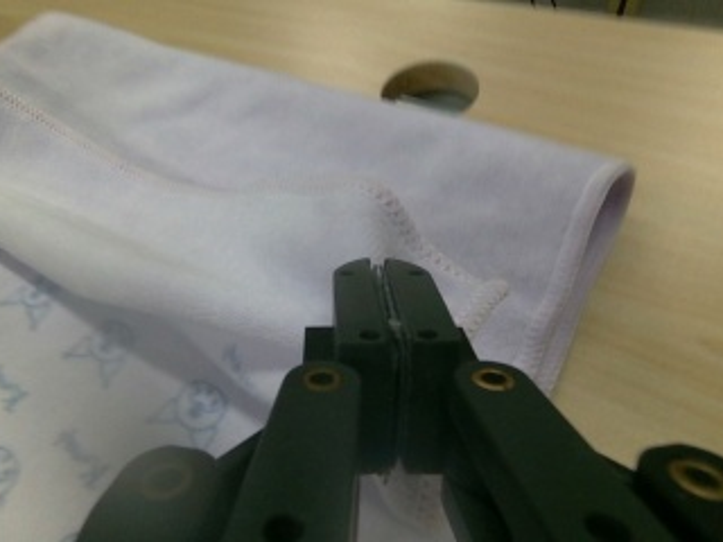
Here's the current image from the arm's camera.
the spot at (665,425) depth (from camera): 6.0 inches
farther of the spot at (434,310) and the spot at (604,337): the spot at (604,337)
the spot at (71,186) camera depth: 8.5 inches
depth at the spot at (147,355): 7.5 inches
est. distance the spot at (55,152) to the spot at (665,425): 10.6 inches
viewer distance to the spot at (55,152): 8.9 inches
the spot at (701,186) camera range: 7.9 inches
